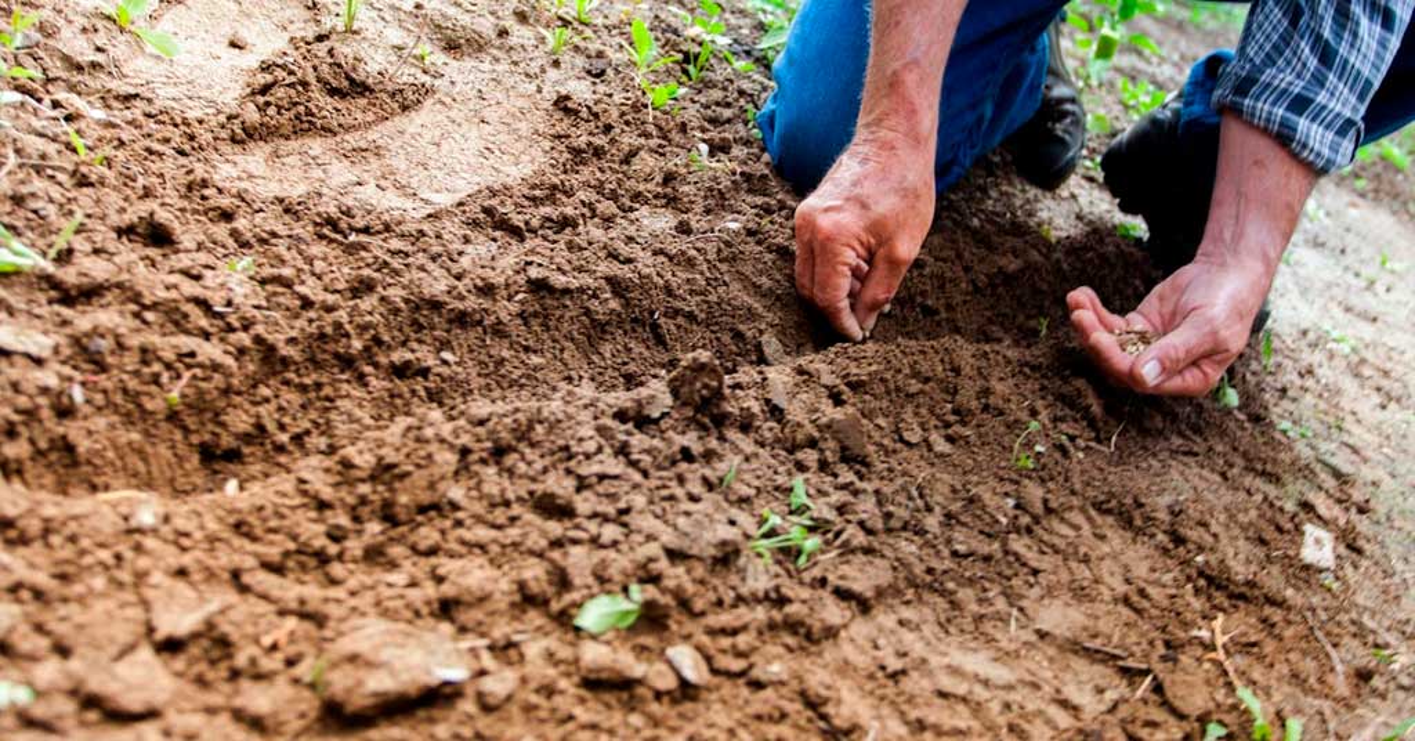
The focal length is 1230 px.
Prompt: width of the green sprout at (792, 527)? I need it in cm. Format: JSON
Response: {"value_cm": 4.8}

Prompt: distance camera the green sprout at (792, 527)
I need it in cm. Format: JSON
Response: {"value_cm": 89.4}

